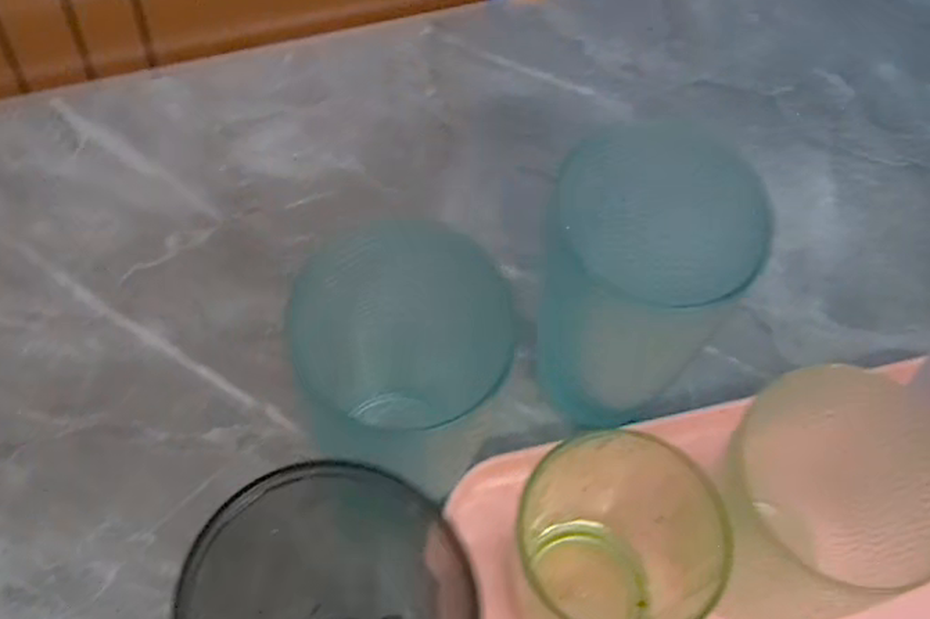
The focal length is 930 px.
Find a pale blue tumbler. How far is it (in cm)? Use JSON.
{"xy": [661, 226], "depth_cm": 33.3}
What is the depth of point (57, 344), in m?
0.44
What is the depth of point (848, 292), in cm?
46.0
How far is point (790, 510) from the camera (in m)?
0.30
